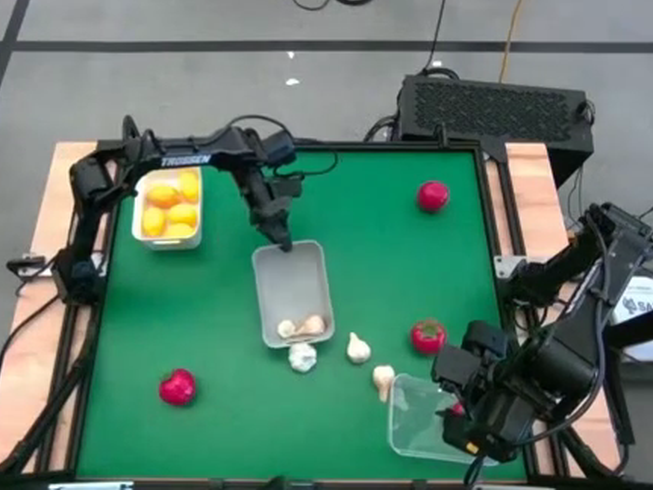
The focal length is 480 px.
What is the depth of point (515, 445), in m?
0.541
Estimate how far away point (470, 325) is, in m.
0.735
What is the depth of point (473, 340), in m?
0.715
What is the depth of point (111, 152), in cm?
76.1
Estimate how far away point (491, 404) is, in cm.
57.6
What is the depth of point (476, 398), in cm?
66.8
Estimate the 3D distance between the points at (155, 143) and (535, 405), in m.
0.638
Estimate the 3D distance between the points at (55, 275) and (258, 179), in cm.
45.1
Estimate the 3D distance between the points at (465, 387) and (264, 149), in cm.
52.9
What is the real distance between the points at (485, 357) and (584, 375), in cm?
15.0
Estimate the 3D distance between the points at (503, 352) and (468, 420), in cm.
12.0
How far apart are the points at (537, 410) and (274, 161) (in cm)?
59.1
